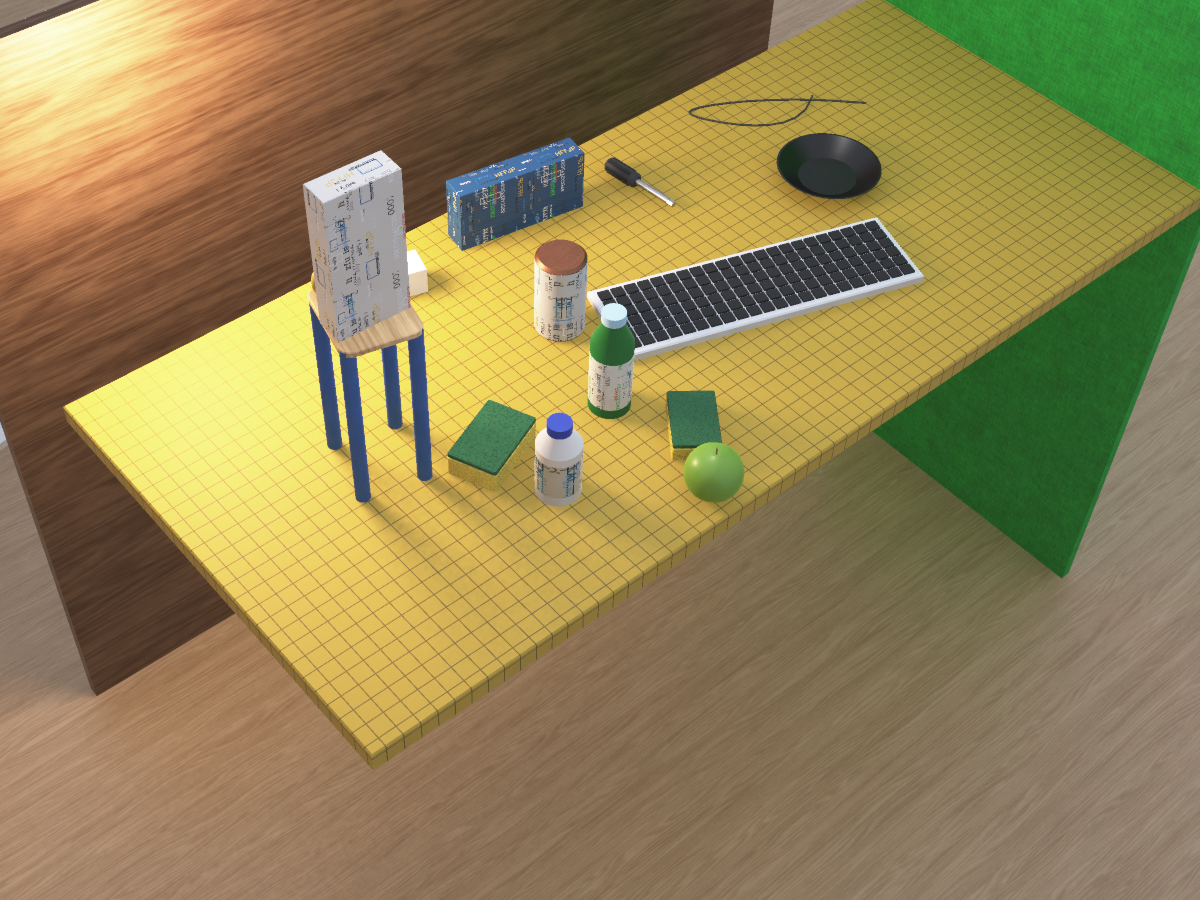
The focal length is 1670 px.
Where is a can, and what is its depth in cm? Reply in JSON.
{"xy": [560, 290], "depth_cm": 207.2}
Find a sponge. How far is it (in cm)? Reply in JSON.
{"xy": [491, 445], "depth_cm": 197.0}
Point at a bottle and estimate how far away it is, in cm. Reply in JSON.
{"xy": [611, 364], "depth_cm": 198.5}
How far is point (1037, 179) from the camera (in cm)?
240.0
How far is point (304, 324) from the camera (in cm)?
214.9
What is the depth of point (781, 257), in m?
2.242
